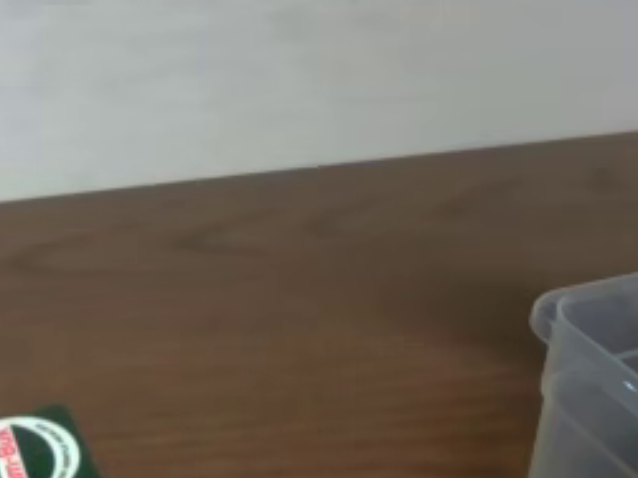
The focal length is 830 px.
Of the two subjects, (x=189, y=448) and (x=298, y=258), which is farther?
(x=298, y=258)

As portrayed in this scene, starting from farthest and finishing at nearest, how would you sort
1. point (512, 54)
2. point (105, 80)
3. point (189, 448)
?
point (512, 54)
point (105, 80)
point (189, 448)

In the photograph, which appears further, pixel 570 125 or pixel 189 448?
pixel 570 125

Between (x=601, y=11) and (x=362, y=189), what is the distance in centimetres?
24.4

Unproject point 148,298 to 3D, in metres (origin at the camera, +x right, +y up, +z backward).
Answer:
(-0.101, -0.035, -0.477)

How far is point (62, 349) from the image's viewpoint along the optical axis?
42.3 cm

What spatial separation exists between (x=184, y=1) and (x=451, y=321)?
0.938 feet

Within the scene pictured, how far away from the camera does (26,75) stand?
55.4cm

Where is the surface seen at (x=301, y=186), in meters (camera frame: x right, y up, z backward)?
(-0.017, 0.039, -0.644)

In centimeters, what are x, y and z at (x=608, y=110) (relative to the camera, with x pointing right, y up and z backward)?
(23.7, 10.6, -76.2)

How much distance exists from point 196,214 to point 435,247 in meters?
0.16

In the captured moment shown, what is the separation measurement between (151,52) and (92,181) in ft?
0.34

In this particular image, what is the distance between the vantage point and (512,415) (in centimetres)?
40.6

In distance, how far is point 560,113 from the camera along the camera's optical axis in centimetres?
74.4

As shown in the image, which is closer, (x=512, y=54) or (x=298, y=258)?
(x=298, y=258)

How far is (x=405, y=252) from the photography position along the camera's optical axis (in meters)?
0.55

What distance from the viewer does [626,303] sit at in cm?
32.4

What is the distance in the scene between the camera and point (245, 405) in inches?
15.52

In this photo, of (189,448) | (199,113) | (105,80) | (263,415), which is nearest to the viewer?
(189,448)

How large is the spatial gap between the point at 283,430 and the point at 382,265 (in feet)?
0.59

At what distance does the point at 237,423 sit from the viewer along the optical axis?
38.2 centimetres

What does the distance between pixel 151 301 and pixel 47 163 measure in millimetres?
176

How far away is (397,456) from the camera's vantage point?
371 millimetres
